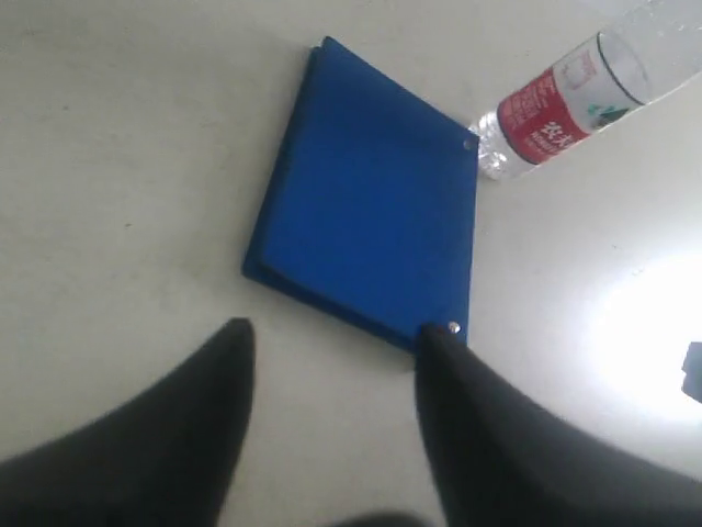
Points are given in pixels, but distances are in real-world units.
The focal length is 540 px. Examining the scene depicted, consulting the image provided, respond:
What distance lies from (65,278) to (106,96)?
0.109 meters

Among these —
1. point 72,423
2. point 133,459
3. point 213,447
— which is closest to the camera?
point 133,459

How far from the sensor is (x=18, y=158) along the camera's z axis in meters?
0.258

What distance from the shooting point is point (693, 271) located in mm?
669

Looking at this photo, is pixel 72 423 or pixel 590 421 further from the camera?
pixel 590 421

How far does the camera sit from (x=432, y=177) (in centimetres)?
40.2

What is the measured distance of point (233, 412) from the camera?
0.316 feet

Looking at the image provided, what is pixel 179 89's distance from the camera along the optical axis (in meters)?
0.329

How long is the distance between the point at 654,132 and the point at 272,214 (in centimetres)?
68.8

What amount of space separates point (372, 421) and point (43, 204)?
0.206 meters

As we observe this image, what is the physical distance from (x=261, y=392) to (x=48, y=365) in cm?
9.9

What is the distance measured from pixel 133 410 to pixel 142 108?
0.871 feet

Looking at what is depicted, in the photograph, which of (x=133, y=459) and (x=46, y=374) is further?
(x=46, y=374)

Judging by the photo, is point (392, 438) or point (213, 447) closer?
point (213, 447)

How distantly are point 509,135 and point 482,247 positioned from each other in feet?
0.320

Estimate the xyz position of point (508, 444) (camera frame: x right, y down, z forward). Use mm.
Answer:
(21, 27, 70)

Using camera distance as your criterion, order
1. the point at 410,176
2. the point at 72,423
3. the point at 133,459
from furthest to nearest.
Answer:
the point at 410,176 > the point at 72,423 > the point at 133,459

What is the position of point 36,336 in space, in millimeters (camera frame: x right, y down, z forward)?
(-133, 41, 232)

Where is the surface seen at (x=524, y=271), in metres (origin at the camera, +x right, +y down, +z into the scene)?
(0.149, 0.028, 0.459)

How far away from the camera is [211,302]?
0.284 metres

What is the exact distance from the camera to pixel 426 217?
0.380 metres

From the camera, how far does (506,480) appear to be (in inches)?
2.62

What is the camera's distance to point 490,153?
1.543 ft
